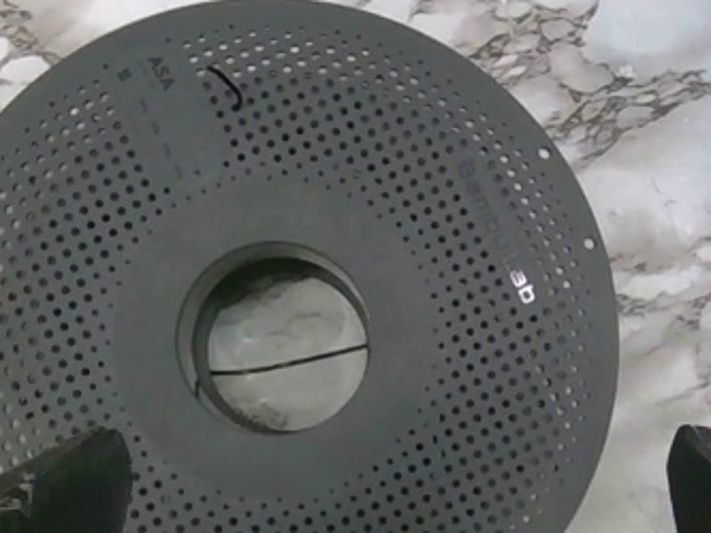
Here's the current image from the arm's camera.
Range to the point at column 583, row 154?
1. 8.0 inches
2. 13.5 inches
2

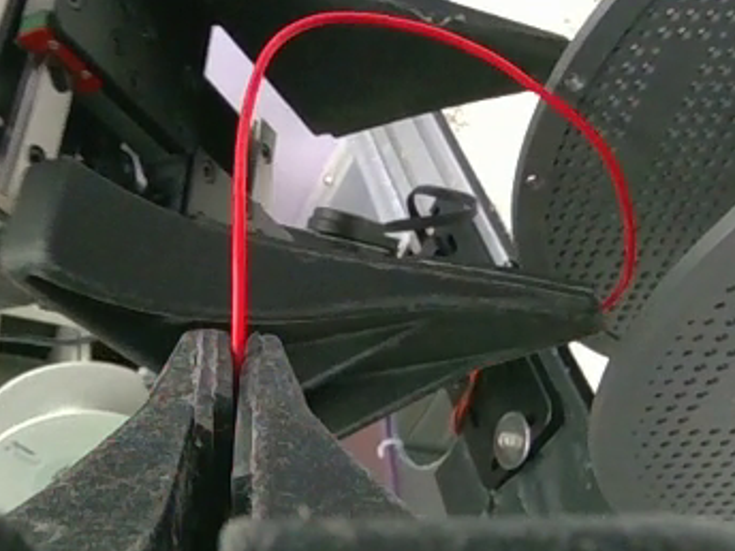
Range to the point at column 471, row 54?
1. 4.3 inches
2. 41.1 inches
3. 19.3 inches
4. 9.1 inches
4

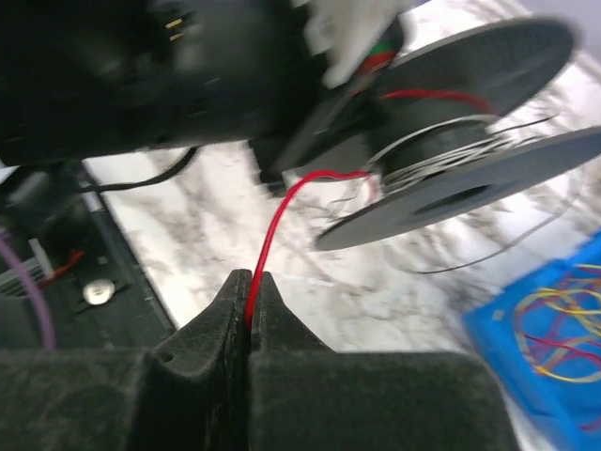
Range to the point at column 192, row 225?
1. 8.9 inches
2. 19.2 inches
2

